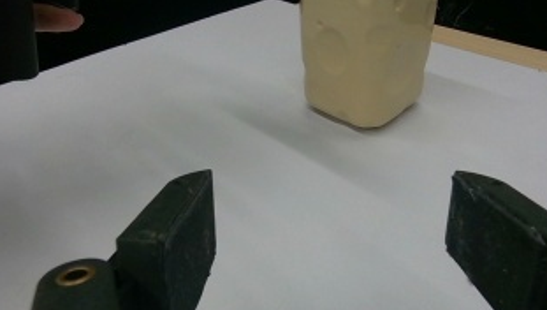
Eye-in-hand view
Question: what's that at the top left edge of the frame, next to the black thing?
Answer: looks like a fingertip

Question: Identify the one closer to the camera: the spot at pixel (234,166) or the spot at pixel (521,60).
Answer: The spot at pixel (234,166), I think.

Question: Depth of the spot at pixel (236,168) from the viewer, in m?
Answer: Approximately 0.279 m.

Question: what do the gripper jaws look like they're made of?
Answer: dark plastic or rubber

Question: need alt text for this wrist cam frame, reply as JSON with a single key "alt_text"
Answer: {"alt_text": "Open dark gripper jaws over a white surface, with a cream-coloured object with round dimples standing beyond them"}

Question: Which one is more in the foreground, the cup located at (368,36) or the spot at pixel (36,173)?
Answer: The cup located at (368,36) is closer.

